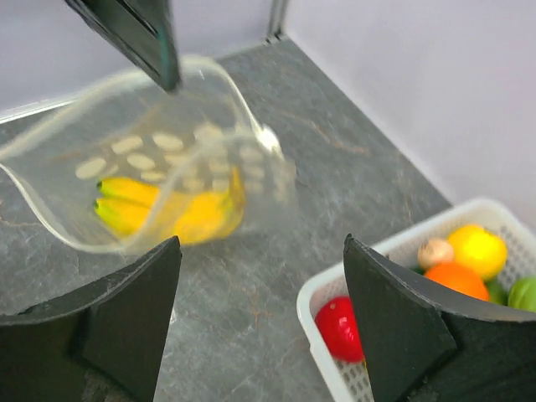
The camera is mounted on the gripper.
Checking alignment with the white basket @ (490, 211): does the arm go left or right? right
How far should the end effector advance along its axis to be level with the green fruit @ (522, 296)? 8.8 centimetres
What direction, left or right, puts the gripper in line with the green fruit @ (522, 296)? right
How much does the wrist need to advance for the fingertips to be even with the red fruit @ (336, 318)? 6.0 centimetres
